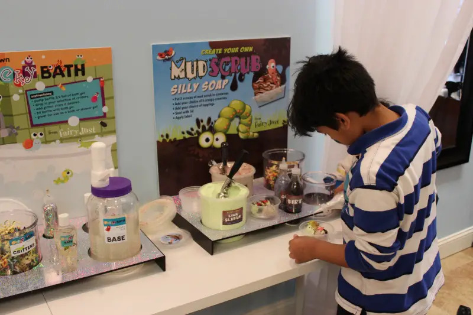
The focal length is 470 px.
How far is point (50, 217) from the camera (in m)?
1.233
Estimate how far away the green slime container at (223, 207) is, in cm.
126.0
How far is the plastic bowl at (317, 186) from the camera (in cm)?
148.7
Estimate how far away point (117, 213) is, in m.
1.137
